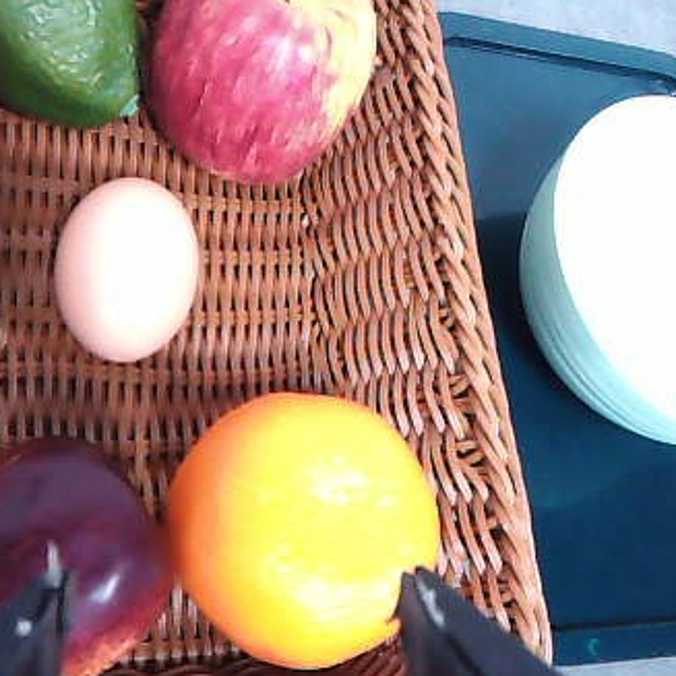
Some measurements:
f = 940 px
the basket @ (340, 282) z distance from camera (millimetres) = 332
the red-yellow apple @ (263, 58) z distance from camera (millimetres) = 278
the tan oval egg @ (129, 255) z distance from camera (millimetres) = 273
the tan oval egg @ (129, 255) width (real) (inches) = 1.6
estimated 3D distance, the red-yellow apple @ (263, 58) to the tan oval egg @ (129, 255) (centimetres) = 7.1
